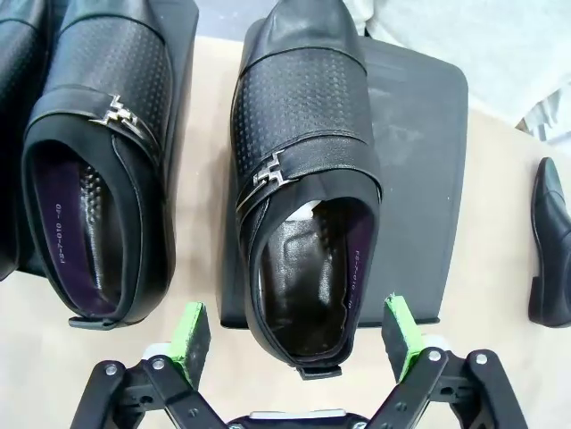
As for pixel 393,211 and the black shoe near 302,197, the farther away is pixel 393,211.
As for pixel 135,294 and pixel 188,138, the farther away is pixel 188,138.
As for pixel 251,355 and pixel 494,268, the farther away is pixel 494,268.
